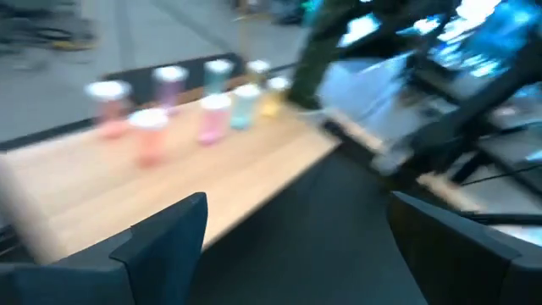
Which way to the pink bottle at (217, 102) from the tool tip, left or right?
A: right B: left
B
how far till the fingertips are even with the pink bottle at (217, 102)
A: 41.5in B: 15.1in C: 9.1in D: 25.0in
C
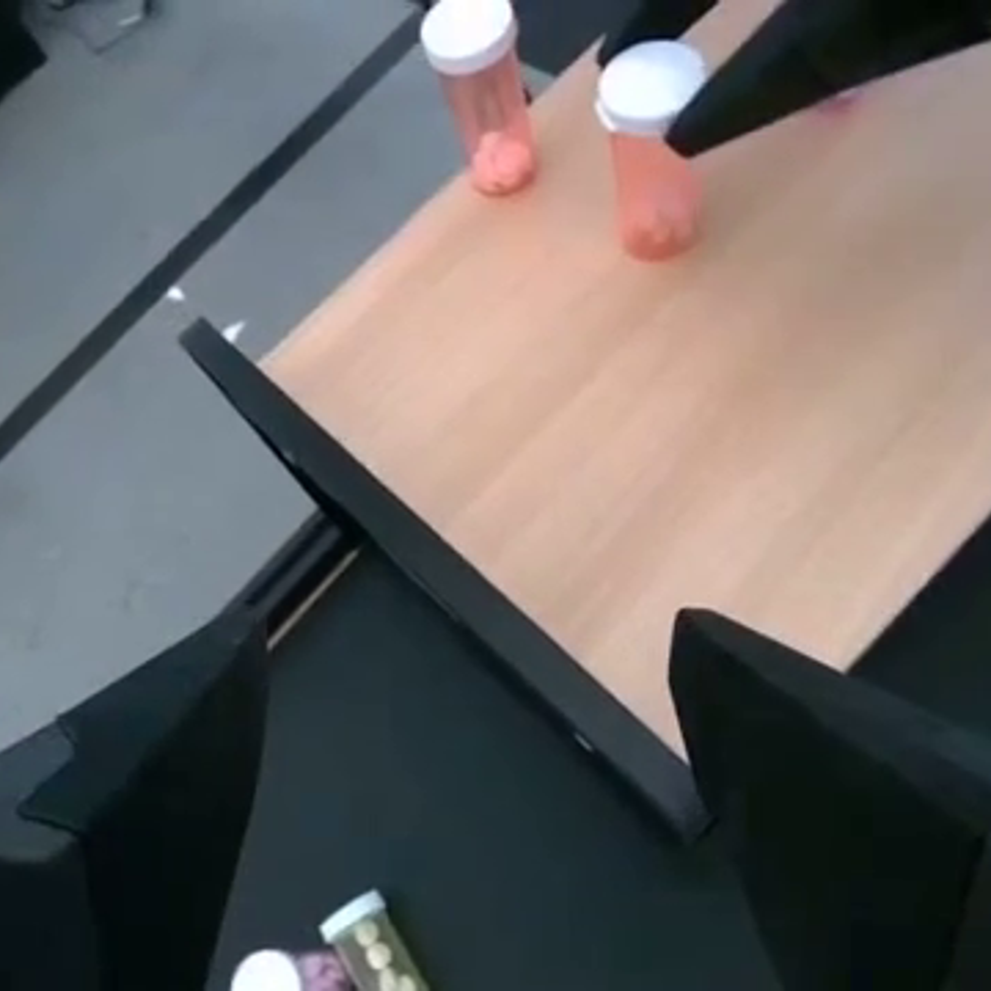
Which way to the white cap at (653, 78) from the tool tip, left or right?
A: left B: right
B
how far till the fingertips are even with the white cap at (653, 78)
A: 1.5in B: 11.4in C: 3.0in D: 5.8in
D
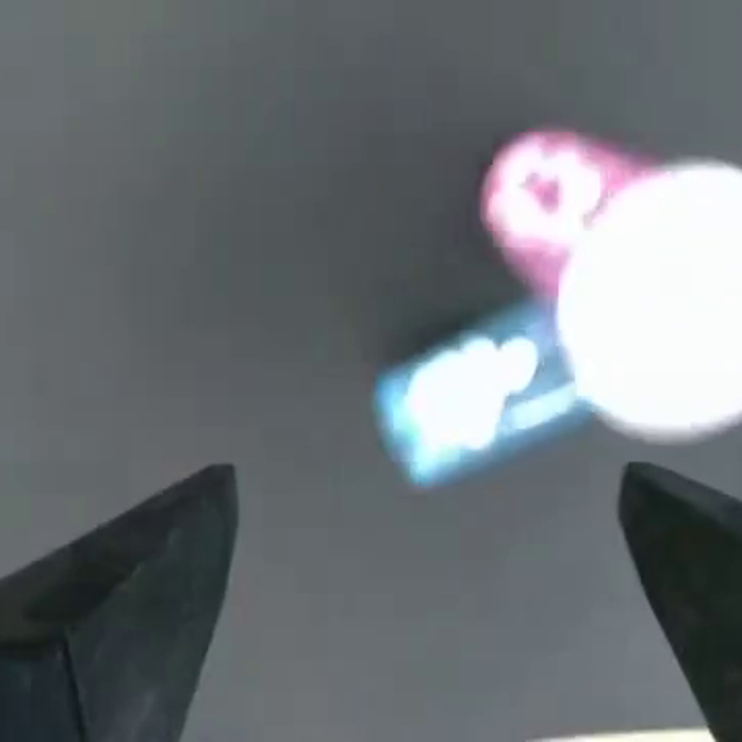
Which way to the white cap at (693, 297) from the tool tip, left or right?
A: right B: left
A
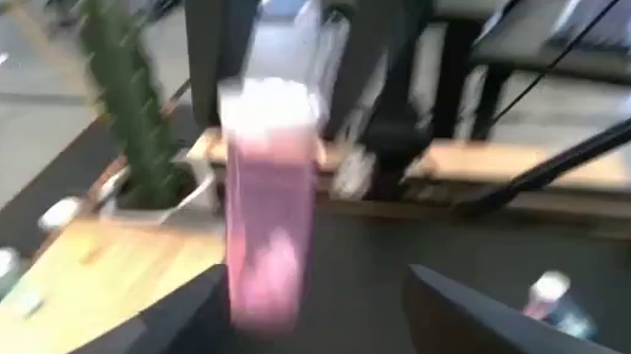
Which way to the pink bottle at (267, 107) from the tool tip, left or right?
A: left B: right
A
